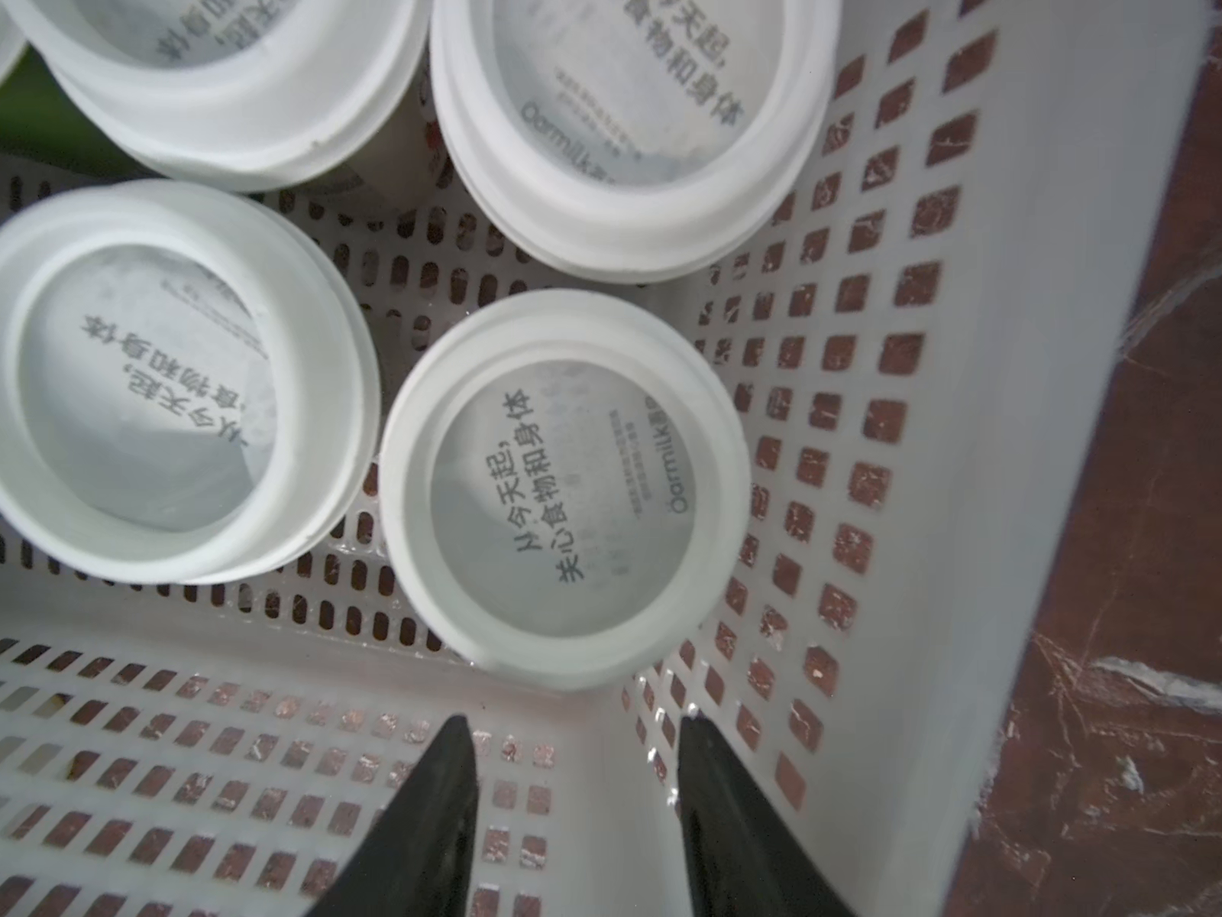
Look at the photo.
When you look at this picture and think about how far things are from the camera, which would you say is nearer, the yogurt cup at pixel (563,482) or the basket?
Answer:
The yogurt cup.
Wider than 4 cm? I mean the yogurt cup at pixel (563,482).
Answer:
Yes.
